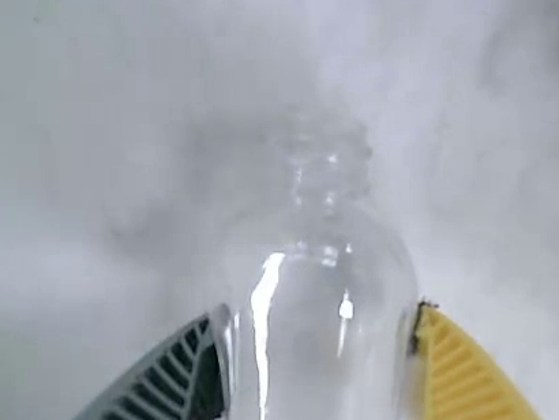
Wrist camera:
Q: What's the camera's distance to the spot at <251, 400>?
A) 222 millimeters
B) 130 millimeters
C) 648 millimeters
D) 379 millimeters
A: B
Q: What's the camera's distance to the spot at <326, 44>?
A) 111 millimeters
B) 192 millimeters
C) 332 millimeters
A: A
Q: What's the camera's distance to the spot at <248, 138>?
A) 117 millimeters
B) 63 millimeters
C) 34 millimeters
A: A
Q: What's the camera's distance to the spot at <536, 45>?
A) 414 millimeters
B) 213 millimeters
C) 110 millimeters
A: C
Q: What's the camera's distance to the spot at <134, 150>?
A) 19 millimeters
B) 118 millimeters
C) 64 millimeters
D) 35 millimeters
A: B
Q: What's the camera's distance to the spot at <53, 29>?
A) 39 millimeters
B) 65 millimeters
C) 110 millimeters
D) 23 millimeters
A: C
